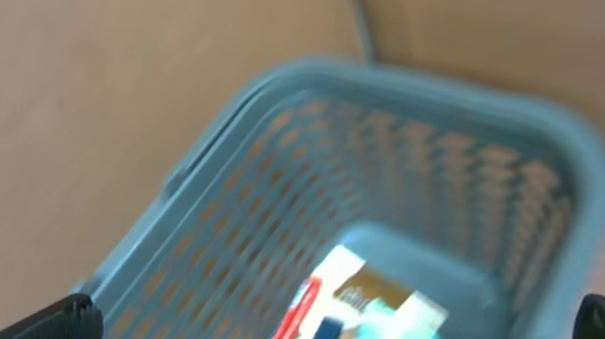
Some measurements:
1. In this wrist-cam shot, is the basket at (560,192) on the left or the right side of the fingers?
The answer is right.
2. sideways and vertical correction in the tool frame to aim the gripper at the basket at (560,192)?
It's 0.159 m to the right and 0.082 m down in the gripper's frame.
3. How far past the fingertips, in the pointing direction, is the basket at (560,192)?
0.196 m more.
